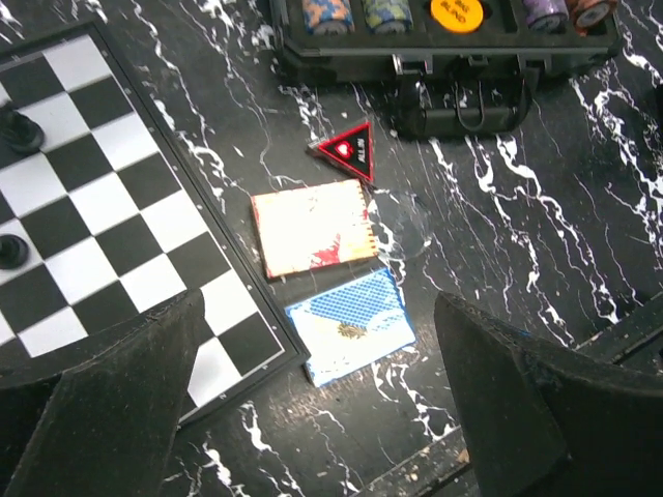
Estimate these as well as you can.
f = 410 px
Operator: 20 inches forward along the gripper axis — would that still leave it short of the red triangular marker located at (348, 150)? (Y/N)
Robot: N
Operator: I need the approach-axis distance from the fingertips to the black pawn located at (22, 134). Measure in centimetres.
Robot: about 15.5 centimetres
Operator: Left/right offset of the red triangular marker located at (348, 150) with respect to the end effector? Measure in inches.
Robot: right by 0.9 inches
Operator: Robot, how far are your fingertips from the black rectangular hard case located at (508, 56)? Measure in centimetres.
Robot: about 32.8 centimetres
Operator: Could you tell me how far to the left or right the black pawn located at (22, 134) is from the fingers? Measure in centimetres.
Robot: left by 20.4 centimetres
